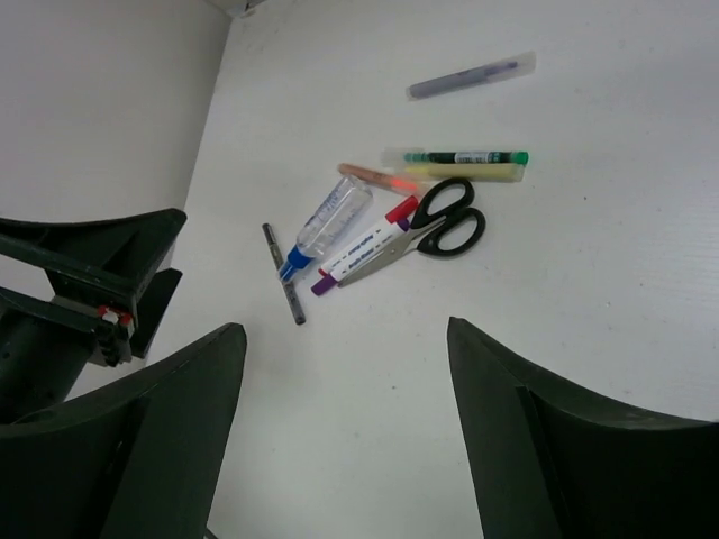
### Which of the two, the grey pen at (x=293, y=300) or the yellow marker at (x=498, y=171), is closer to the fingers of the gripper?
a) the grey pen
b) the yellow marker
b

